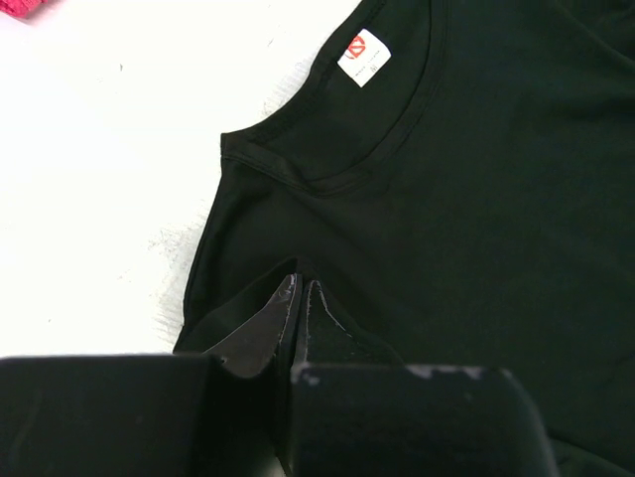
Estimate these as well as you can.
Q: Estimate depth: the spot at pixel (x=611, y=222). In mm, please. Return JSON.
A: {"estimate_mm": 299}
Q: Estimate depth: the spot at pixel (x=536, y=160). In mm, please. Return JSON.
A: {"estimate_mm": 281}
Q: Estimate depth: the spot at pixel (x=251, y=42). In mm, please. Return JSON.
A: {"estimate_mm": 239}
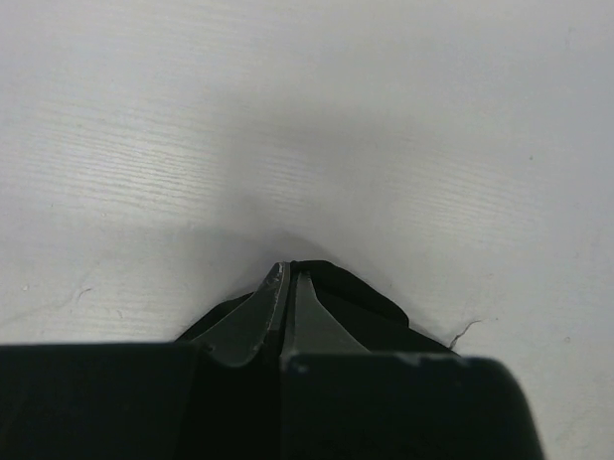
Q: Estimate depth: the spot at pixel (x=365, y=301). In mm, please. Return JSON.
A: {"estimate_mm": 205}
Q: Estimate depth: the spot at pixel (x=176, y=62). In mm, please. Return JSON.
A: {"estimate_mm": 176}
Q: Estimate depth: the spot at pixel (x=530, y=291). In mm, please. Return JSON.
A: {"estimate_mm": 229}
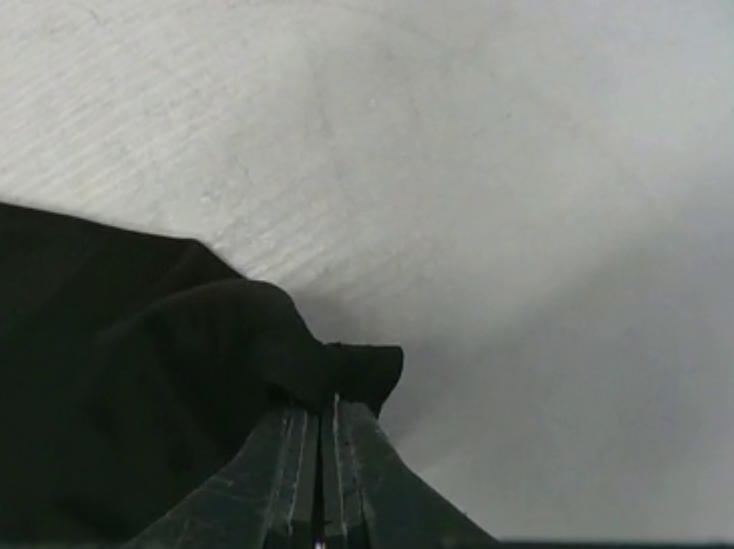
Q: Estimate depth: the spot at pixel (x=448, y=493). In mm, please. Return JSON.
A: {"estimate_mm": 214}
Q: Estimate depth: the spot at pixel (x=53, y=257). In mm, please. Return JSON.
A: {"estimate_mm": 218}
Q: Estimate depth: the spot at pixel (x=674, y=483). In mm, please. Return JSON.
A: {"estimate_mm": 211}
